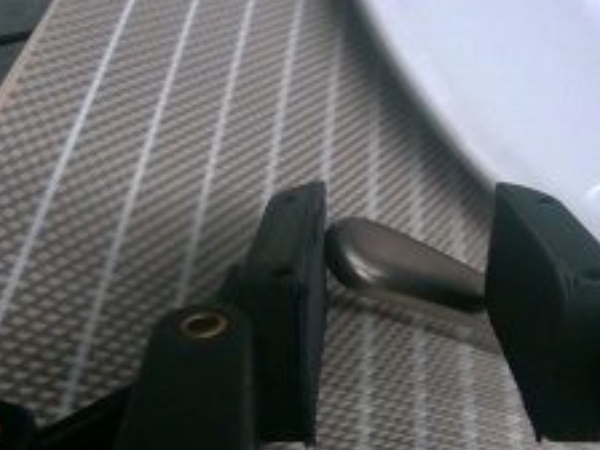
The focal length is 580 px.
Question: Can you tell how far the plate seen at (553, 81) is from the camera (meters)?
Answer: The camera is 0.206 meters from the plate seen at (553, 81).

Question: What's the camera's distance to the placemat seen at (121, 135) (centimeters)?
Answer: It's about 11.7 centimeters away.

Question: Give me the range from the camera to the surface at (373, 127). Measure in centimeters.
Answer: It's roughly 15.1 centimeters from the lens.

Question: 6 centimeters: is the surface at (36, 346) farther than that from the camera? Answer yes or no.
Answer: yes

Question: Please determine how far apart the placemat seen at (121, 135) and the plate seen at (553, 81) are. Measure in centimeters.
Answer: Best guess: 16.0 centimeters.

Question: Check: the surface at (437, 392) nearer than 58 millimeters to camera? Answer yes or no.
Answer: no

